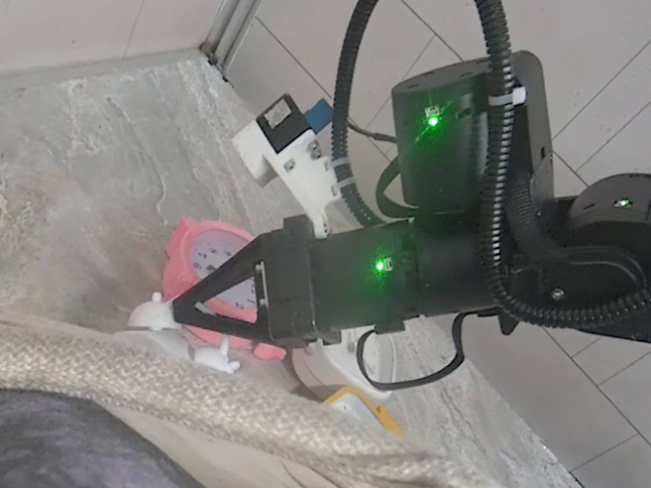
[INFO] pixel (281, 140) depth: 0.44 meters
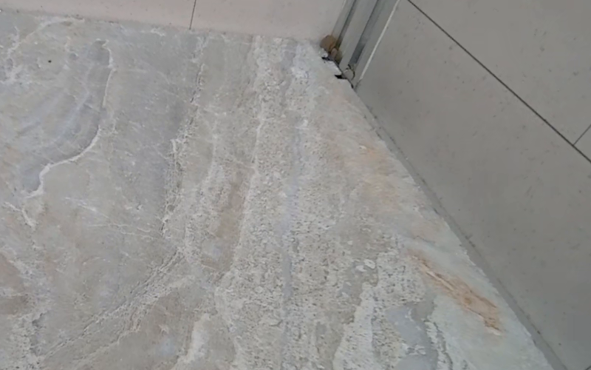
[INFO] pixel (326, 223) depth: 0.30 meters
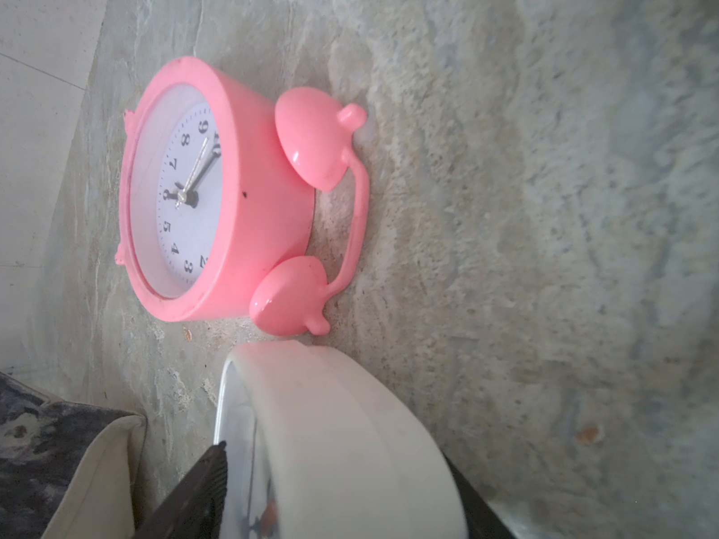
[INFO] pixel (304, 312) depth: 0.12 meters
